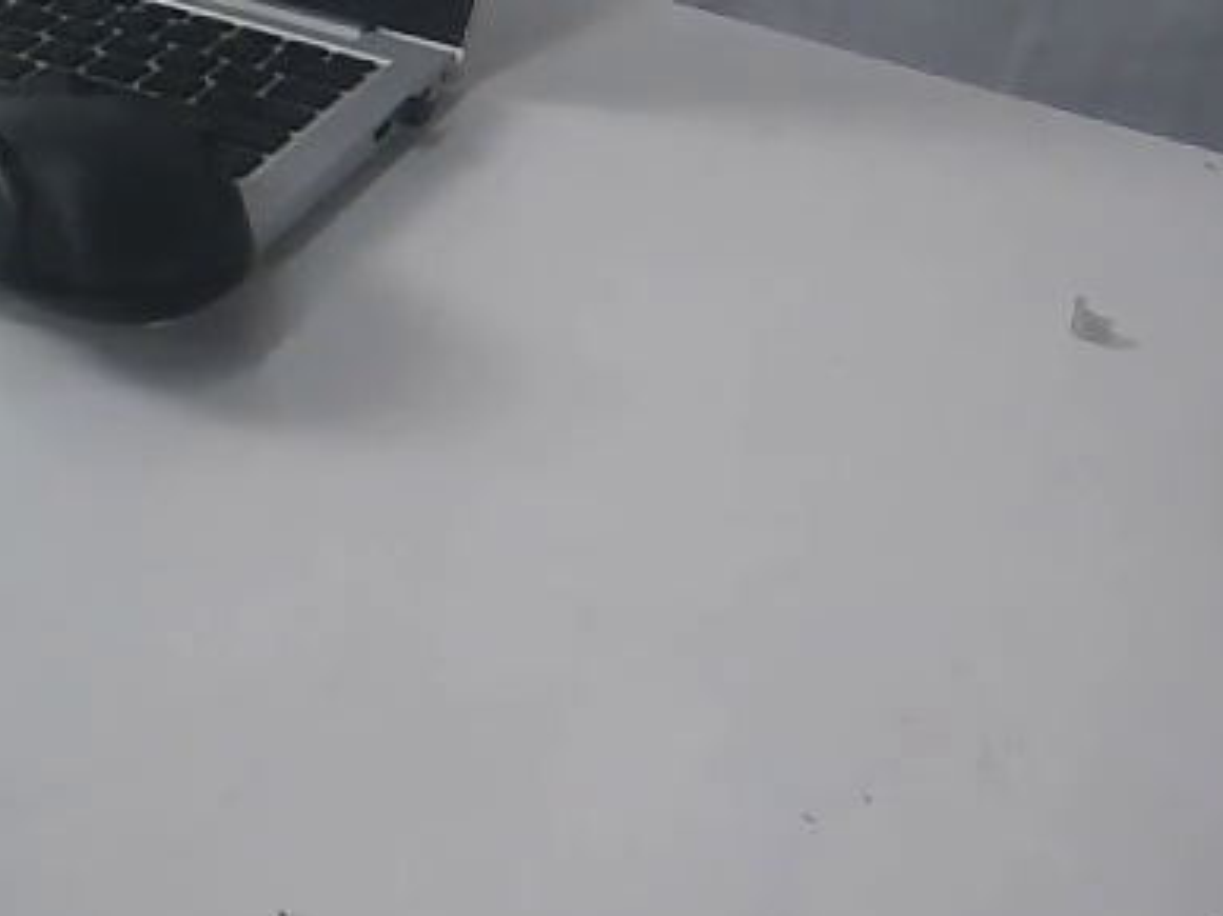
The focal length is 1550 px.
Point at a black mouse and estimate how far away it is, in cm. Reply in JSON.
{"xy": [102, 200], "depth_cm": 38.8}
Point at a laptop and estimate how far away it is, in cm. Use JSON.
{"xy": [165, 74], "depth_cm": 50.6}
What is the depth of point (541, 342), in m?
0.459
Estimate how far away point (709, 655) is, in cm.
37.1
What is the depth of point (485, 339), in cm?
45.4
